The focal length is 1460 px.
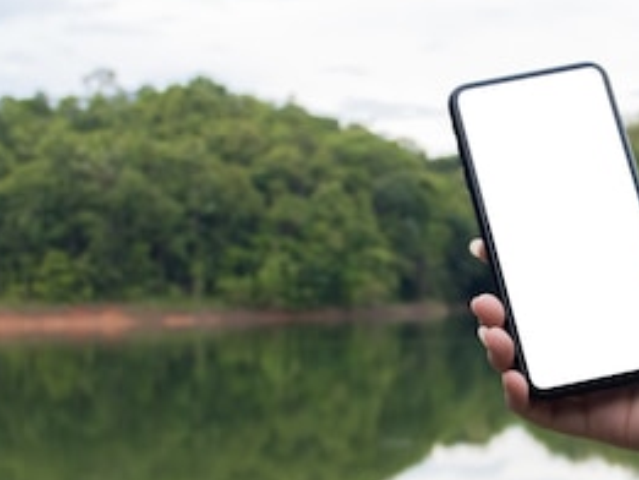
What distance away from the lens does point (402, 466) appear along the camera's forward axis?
1499 centimetres

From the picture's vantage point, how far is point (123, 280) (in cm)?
5398

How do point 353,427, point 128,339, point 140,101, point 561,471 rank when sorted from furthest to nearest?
point 140,101, point 128,339, point 353,427, point 561,471

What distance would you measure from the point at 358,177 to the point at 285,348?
21.2 metres

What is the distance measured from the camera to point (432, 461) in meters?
15.4

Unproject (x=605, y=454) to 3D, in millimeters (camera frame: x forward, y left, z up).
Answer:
(15091, -3003, -2243)

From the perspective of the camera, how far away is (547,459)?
597 inches

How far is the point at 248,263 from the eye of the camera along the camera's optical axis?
55.2 meters

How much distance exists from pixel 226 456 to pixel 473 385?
9.66 m

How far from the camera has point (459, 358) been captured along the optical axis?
3292 centimetres

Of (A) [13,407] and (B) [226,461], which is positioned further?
(A) [13,407]

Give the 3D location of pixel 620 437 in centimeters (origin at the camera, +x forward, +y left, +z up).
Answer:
(104, -22, -14)

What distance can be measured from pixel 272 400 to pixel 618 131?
2135 centimetres

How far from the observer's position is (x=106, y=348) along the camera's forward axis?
41577mm

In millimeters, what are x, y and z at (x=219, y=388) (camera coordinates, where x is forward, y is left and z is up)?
(25231, 1737, -2565)

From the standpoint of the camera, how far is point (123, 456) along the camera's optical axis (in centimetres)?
1602

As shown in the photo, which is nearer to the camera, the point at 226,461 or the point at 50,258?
the point at 226,461

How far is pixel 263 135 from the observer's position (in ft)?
199

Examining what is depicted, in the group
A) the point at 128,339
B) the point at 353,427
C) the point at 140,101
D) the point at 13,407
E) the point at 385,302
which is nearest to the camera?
the point at 353,427

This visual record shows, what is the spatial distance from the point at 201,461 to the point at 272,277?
38545 mm

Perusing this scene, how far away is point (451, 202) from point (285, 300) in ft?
27.2

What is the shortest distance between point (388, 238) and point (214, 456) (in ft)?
134

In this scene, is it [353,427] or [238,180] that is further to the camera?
[238,180]
